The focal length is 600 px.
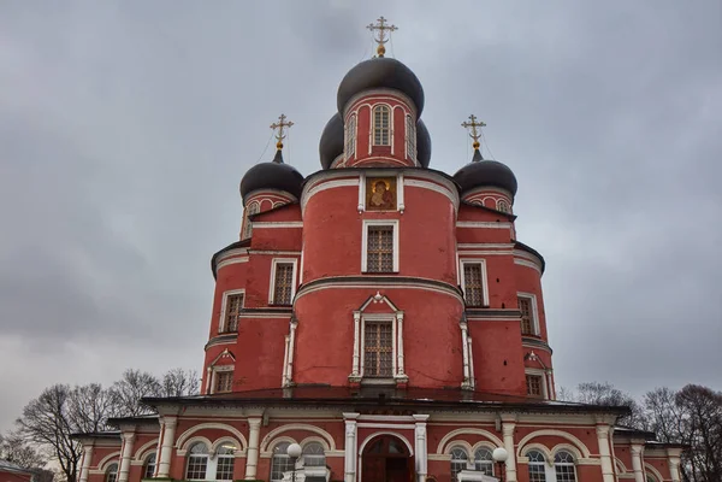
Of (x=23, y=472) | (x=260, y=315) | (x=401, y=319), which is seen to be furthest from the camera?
(x=23, y=472)

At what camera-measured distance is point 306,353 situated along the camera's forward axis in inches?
782

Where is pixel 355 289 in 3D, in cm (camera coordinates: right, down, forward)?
(-18, 165, 2019)

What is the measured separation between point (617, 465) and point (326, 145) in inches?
758

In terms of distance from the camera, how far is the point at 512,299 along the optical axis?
74.8 ft

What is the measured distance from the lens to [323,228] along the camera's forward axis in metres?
21.6

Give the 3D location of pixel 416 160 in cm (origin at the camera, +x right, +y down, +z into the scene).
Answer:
(246, -352, 2620)

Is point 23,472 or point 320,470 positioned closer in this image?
point 320,470

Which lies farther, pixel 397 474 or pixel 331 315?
pixel 331 315

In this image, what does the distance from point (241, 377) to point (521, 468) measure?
35.3ft

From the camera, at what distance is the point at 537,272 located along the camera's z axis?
28312mm

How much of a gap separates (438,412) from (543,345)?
1197 centimetres

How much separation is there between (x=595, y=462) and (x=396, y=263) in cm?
855

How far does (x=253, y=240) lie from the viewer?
2438 centimetres

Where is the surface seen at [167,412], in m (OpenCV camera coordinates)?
(-5.42, 4.81, 16.73)

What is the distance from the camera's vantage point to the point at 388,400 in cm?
1625

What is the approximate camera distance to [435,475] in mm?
15930

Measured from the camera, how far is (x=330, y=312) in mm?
20016

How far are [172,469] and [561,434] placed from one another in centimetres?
1076

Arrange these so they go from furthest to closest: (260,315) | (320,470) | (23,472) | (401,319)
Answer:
(23,472) > (260,315) > (401,319) > (320,470)

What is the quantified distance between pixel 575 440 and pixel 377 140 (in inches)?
523

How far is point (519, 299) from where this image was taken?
27328 millimetres

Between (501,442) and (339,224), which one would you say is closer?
(501,442)
